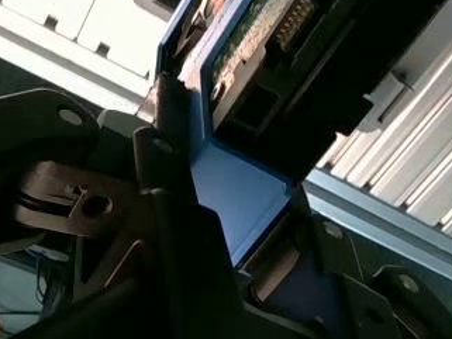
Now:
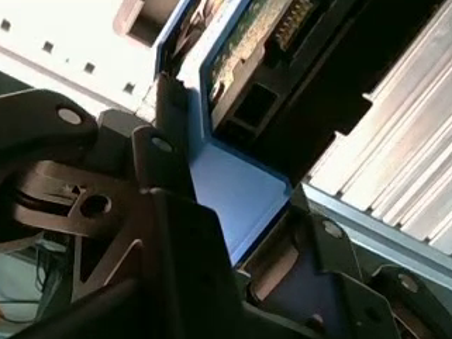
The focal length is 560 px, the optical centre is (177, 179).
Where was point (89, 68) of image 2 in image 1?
[102, 49]
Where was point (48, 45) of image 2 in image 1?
[51, 21]
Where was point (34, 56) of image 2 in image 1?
[33, 35]
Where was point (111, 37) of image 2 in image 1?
[131, 8]
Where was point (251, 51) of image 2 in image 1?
moved
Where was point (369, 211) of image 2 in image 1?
[438, 226]
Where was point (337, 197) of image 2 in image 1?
[400, 209]
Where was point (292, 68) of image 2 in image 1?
moved
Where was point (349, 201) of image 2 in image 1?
[415, 214]
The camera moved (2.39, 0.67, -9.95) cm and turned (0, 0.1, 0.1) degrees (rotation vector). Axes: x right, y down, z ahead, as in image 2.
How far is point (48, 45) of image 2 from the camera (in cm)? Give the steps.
Match in image 1: (51, 21)
Lens distortion: small
With the camera's turn undone = (51, 21) rotated by (0, -0.1, -0.1) degrees = (50, 21)
Disparity in y = 21 - 45 = -24 px
Pixels from centre = 21 - 179 = -158 px
Depth = (focal length * move down - pixels from centre * move ahead) / disparity = (560 * 0.67 - (-158) * (-9.95)) / (-24) = (375.2 - 1572.1) / (-24) = -1196.9 / (-24) = 49.9 cm
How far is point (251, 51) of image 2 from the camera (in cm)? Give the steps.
Match in image 1: it moved, so can't triangulate
Estimated depth: about 12.8 cm
